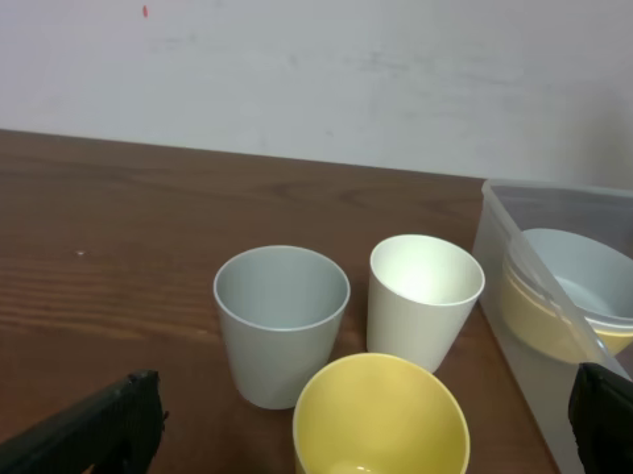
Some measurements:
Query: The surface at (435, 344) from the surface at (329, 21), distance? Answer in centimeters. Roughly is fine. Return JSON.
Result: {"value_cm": 40}
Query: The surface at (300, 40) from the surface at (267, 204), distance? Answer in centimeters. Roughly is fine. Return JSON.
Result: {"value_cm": 21}
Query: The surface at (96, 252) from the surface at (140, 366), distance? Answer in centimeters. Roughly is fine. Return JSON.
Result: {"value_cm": 15}
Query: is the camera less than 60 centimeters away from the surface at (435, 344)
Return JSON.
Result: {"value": true}
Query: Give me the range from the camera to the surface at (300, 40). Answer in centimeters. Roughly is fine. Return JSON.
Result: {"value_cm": 52}
